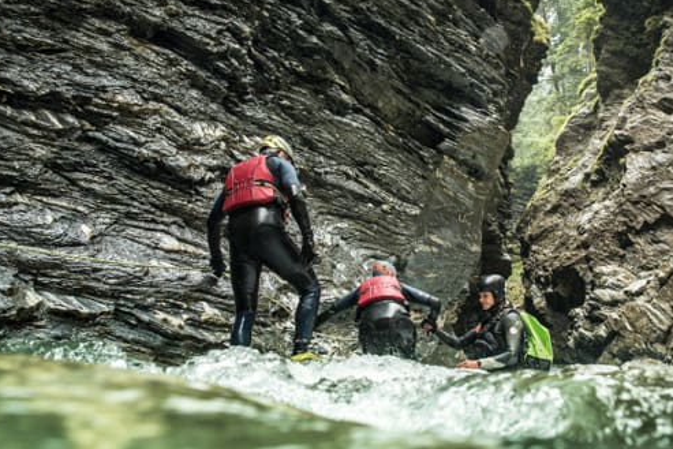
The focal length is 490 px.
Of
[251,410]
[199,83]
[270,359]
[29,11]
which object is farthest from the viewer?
[199,83]

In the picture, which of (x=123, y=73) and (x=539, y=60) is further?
(x=539, y=60)

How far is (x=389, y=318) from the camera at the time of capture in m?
6.97

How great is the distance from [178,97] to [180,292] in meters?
4.19

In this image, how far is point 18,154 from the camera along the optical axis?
671 cm

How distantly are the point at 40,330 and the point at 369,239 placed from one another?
7.36 metres

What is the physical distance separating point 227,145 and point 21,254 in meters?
4.56

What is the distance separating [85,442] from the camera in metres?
1.19

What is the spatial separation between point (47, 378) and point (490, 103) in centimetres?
1659

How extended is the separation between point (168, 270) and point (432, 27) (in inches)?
483

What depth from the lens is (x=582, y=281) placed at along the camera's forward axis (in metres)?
19.8

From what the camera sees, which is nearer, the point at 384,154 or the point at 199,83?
the point at 199,83

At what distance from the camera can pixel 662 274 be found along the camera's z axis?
15764 mm

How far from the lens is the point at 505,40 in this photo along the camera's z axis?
18.6 meters

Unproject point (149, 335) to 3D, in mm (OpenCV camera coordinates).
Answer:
(-2309, 1360, 6044)

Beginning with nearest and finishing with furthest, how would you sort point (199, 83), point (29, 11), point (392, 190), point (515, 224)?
1. point (29, 11)
2. point (199, 83)
3. point (392, 190)
4. point (515, 224)

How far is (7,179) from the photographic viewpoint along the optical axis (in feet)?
21.0

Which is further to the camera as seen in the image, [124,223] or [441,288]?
[441,288]

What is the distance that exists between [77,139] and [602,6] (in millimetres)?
28761

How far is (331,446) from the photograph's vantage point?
4.65 ft

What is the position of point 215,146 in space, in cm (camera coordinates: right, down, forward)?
(-233, -150, 929)

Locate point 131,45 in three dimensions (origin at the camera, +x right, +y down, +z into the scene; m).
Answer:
(-3.86, -3.37, 9.01)

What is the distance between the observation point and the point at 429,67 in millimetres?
15076
